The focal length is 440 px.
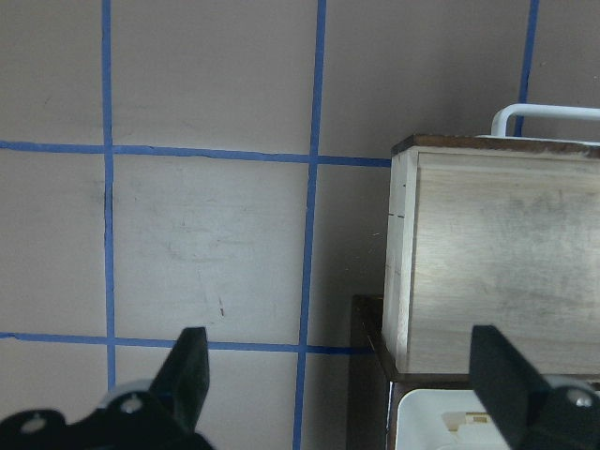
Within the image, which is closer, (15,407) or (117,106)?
(117,106)

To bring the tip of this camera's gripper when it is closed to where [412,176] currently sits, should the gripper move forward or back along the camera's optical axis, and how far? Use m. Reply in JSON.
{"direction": "forward", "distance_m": 0.199}

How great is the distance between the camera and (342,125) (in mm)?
506

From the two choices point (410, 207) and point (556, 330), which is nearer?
point (410, 207)

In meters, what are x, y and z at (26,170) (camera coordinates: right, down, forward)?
(-0.325, -0.062, 0.505)

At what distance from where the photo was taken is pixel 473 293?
0.409 meters

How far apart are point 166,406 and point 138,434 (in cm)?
2.0

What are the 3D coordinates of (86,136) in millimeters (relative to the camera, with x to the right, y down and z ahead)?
(-253, -100, 501)

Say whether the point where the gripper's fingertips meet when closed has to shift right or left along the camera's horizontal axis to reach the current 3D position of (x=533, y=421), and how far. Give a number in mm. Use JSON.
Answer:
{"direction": "right", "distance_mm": 36}

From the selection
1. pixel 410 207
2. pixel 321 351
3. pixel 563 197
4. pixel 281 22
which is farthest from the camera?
pixel 321 351

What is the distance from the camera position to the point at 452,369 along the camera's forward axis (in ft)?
1.356

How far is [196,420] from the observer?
12.9 centimetres

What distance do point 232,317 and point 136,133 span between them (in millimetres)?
244

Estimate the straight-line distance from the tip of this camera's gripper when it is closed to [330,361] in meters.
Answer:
0.409

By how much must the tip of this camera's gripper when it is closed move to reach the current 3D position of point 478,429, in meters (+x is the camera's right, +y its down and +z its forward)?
(0.099, 0.095, 0.124)

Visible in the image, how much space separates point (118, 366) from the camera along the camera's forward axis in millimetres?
541

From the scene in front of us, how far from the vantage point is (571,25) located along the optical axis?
0.497m

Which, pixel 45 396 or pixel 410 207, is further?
pixel 45 396

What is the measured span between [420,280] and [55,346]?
44.4cm

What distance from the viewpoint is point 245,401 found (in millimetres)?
551

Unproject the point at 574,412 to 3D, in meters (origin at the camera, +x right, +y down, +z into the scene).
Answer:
(0.057, 0.040, 0.093)

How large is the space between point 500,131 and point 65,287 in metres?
0.504

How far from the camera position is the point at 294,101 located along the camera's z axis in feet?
1.644

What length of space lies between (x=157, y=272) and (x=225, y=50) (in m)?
0.270

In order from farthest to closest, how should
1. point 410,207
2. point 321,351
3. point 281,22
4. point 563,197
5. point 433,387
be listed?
point 321,351, point 281,22, point 563,197, point 410,207, point 433,387

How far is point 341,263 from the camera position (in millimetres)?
529

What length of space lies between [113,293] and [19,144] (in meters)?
0.202
